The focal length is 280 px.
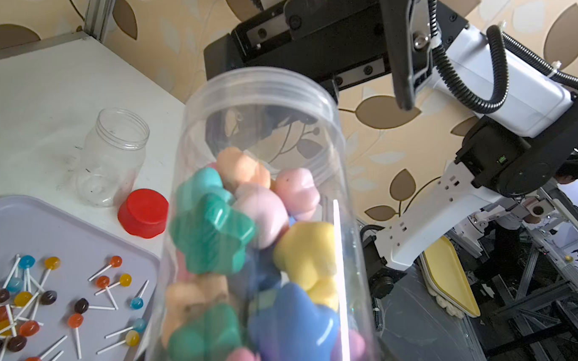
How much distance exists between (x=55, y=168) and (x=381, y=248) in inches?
21.62

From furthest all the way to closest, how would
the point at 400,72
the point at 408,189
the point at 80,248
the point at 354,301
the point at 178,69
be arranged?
1. the point at 408,189
2. the point at 178,69
3. the point at 80,248
4. the point at 400,72
5. the point at 354,301

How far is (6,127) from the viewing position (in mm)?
387

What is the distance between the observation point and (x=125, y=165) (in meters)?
0.366

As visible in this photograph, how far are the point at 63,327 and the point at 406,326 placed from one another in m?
0.677

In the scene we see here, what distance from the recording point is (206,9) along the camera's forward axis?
662 millimetres

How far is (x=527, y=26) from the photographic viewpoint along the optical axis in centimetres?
61.9

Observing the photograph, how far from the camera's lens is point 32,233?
324mm

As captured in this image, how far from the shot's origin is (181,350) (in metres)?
0.069

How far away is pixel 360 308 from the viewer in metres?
0.082

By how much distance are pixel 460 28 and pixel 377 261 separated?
375 mm

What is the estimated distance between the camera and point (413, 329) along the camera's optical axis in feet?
2.265

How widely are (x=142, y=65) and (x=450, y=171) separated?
748 mm

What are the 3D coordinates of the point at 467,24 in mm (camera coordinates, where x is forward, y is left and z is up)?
(278, -164, 134)

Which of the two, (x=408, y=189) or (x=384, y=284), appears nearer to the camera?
(x=384, y=284)

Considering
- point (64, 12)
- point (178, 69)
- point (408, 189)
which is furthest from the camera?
point (408, 189)

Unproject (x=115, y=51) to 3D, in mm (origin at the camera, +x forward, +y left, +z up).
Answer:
(723, 457, 316)

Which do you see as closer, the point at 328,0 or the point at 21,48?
the point at 328,0

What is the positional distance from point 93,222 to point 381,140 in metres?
0.665

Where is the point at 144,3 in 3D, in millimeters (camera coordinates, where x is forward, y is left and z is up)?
(666, 346, 394)

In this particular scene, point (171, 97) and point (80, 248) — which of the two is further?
point (171, 97)

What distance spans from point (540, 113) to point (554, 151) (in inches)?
2.01

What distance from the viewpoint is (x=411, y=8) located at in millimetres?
140
